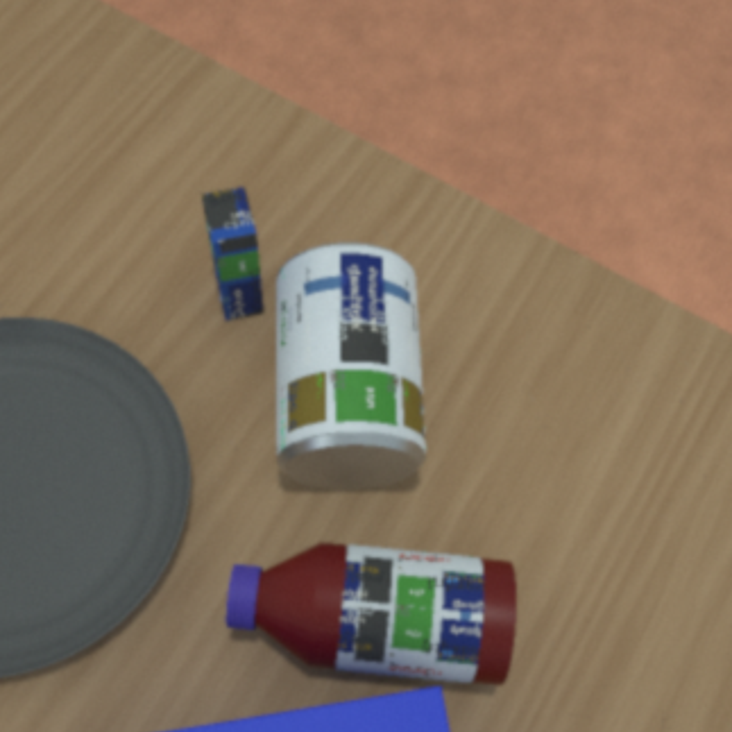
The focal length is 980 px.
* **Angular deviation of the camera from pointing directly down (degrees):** 26
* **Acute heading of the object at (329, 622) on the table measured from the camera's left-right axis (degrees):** 5
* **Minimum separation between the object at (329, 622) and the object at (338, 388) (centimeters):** 4
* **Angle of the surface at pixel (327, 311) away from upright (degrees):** 72
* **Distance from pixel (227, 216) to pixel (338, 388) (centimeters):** 10
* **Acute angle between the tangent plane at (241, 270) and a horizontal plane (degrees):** 90
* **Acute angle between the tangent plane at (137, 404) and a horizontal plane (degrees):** 21
